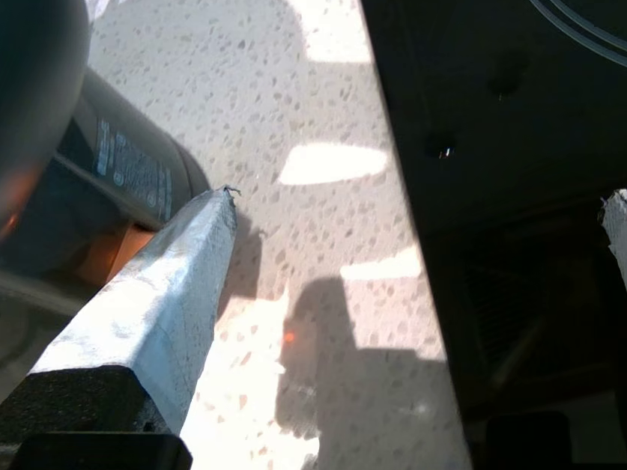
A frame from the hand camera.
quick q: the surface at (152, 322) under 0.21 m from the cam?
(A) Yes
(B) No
(A)
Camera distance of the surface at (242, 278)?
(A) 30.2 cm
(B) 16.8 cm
(B)
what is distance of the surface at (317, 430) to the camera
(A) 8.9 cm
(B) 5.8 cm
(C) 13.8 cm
(C)
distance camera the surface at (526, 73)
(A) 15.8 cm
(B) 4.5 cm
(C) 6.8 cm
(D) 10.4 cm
(A)
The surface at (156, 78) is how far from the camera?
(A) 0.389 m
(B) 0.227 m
(B)
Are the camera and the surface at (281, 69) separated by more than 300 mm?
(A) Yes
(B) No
(B)
